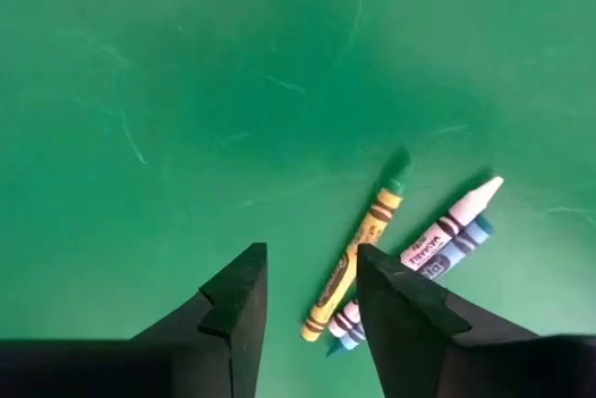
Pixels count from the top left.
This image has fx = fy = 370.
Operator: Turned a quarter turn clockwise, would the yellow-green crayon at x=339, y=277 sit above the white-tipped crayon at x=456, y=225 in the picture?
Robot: yes
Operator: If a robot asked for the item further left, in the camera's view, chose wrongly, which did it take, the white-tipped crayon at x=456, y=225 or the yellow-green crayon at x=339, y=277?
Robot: the white-tipped crayon
